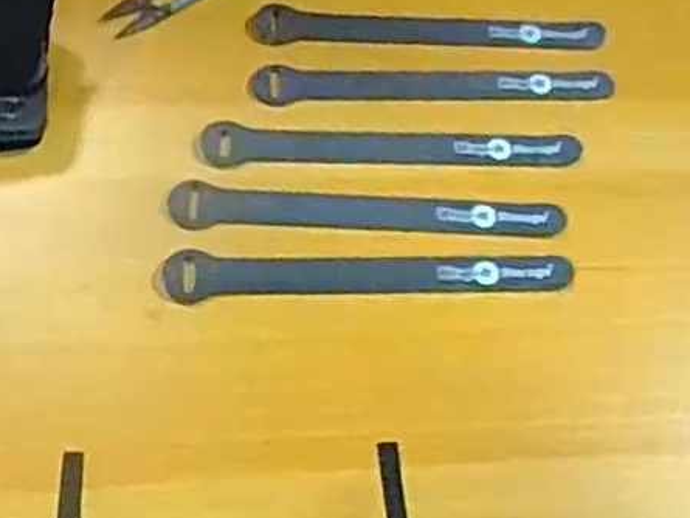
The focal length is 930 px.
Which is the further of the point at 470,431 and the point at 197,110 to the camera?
the point at 197,110

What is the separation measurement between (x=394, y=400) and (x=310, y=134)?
6.09 inches

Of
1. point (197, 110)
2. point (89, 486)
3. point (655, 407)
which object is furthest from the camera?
point (197, 110)

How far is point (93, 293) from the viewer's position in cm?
43.7

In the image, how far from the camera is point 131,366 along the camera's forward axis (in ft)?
1.39

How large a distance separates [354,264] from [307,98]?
104 mm

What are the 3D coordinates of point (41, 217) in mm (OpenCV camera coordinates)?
(-150, -20, 452)

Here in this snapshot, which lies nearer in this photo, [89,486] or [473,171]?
[89,486]

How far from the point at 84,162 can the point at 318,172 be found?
120mm

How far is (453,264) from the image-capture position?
0.47m

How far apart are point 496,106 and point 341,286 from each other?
0.14 metres

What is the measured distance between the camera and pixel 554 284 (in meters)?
0.47

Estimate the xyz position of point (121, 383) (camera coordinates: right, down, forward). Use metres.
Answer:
(-0.102, 0.057, 0.418)

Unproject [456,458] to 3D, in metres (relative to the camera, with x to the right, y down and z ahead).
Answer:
(0.049, 0.089, 0.417)

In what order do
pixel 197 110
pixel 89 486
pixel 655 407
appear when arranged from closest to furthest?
1. pixel 89 486
2. pixel 655 407
3. pixel 197 110

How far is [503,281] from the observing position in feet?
1.52

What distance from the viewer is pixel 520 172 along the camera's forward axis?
1.624 ft

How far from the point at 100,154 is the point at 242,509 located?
0.20 meters

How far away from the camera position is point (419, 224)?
0.47m

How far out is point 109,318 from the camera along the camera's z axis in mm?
432

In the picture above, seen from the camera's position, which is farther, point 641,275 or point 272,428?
point 641,275

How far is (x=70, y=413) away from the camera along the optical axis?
408mm

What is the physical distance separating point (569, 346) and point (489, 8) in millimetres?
217
